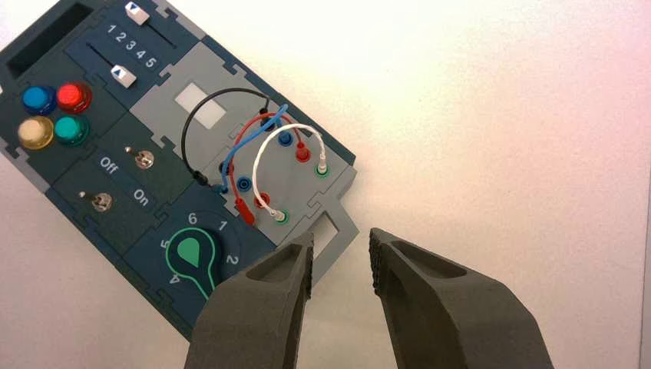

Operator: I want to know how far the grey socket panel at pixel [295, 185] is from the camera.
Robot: 29.9 cm
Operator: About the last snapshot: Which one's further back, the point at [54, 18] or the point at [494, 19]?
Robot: the point at [494, 19]
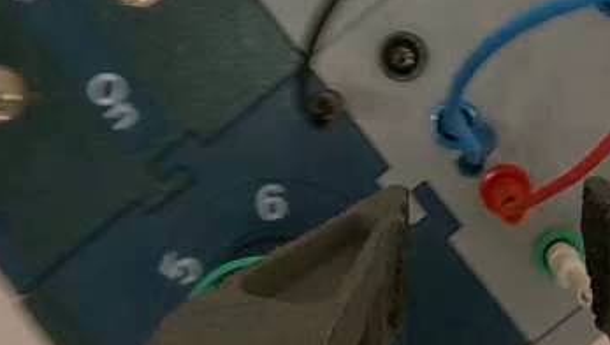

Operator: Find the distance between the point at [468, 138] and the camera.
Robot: 20.3 cm
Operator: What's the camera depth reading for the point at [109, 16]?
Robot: 22.5 cm
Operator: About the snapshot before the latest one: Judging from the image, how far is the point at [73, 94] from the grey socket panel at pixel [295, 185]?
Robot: 23.2 cm
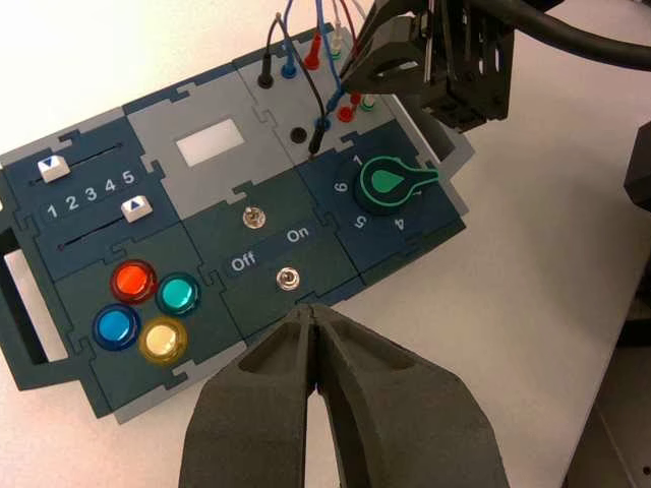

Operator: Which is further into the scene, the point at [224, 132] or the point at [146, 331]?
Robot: the point at [224, 132]
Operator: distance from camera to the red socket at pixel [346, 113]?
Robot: 37.2 cm
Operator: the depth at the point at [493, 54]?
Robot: 24.5 cm
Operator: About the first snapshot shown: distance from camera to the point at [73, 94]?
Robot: 31.0 cm
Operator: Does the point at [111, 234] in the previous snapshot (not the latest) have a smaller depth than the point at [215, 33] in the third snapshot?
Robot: yes
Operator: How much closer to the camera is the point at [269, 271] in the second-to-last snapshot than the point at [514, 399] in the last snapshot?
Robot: 33.1 cm
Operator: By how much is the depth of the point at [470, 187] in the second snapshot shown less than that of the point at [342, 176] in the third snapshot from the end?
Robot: 9.3 cm
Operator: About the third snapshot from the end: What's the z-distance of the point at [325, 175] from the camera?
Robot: 30.0 cm
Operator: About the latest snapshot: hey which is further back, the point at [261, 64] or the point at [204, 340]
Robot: the point at [261, 64]
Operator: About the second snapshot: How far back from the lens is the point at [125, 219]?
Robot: 23.2 cm
